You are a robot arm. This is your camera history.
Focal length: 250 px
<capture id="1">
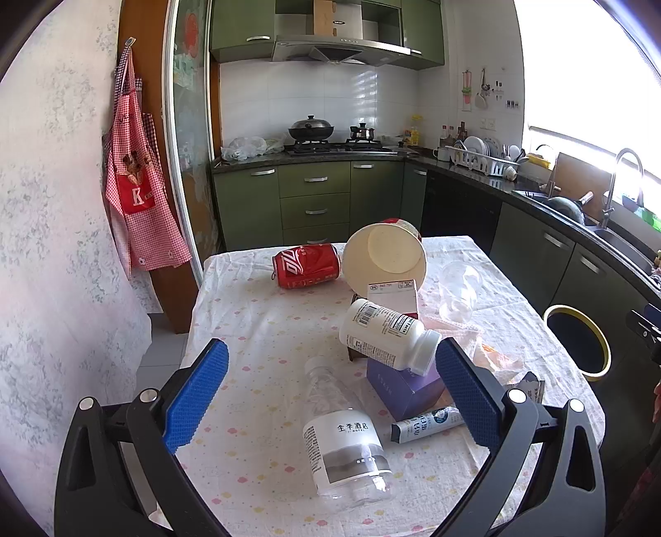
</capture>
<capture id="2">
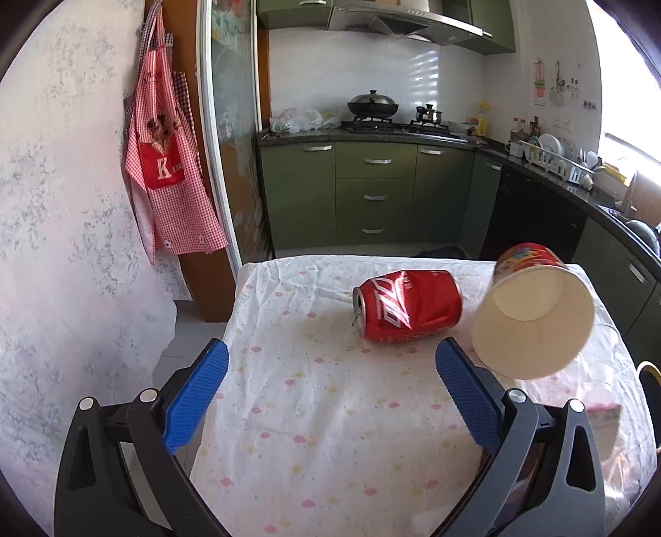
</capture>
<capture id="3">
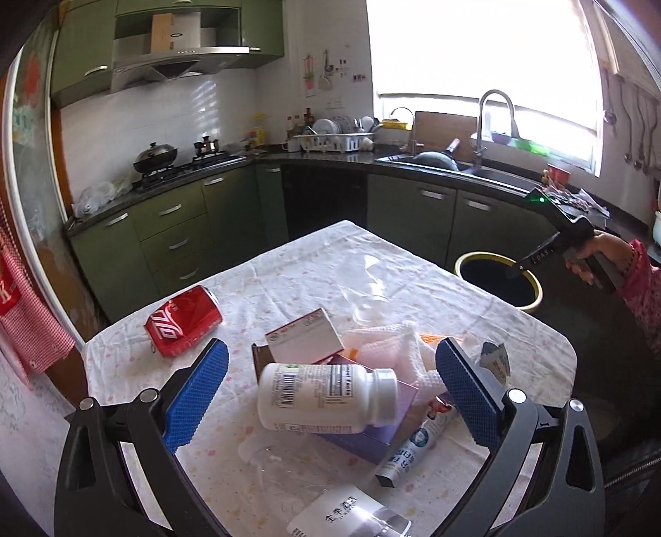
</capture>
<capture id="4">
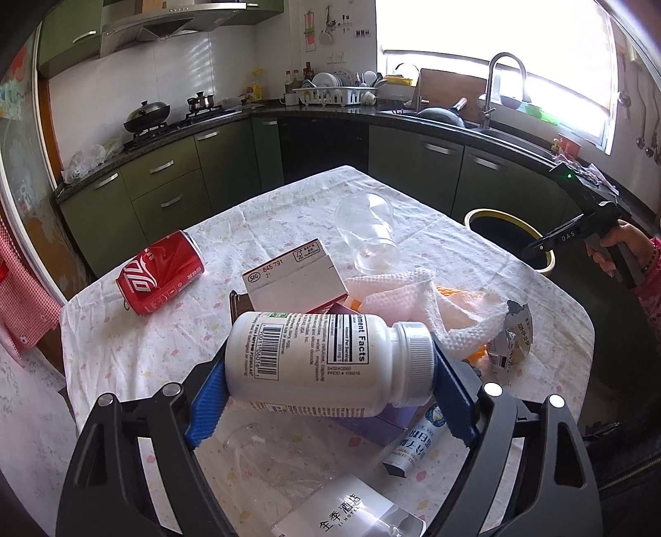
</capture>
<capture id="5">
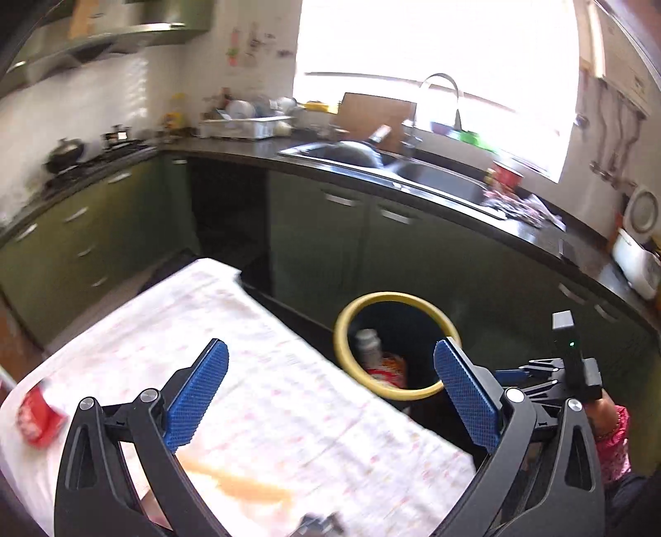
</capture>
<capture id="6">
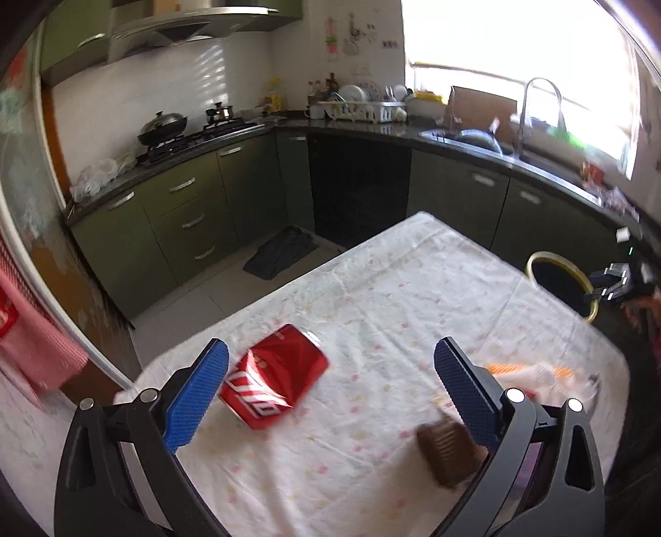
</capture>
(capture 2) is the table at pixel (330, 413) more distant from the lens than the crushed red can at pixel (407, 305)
No

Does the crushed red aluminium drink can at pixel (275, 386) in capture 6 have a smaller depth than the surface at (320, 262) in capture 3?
Yes

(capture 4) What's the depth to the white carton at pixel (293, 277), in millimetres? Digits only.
142

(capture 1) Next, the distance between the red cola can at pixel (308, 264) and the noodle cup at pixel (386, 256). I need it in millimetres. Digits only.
137

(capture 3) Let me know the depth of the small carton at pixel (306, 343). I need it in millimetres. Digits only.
189

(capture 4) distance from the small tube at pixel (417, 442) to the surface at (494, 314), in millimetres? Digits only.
126

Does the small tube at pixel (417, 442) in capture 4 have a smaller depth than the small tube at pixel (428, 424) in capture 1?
Yes

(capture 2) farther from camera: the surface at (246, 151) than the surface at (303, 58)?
No

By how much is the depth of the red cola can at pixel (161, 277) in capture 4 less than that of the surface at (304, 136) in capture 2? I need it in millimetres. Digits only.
955

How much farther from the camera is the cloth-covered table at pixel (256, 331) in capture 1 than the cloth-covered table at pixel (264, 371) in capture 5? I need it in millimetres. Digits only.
49

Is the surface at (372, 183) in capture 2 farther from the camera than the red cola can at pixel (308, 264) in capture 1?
Yes

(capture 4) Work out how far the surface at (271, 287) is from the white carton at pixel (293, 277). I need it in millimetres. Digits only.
14

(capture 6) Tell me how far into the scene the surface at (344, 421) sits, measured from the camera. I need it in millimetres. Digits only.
232

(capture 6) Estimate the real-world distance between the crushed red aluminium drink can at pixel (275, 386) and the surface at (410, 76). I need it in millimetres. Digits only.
1686

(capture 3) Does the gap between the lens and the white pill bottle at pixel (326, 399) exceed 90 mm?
Yes

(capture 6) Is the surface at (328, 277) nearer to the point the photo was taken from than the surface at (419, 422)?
No

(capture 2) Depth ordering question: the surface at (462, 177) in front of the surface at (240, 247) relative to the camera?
No

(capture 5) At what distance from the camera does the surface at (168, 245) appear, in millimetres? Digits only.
1484

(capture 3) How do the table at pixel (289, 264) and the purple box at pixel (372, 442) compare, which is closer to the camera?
purple box

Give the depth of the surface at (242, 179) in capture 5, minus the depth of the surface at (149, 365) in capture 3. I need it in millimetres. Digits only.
673

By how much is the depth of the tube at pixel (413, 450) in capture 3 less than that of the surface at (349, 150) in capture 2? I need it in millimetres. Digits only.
1098

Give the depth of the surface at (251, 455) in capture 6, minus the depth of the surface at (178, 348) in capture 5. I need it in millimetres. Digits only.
-117

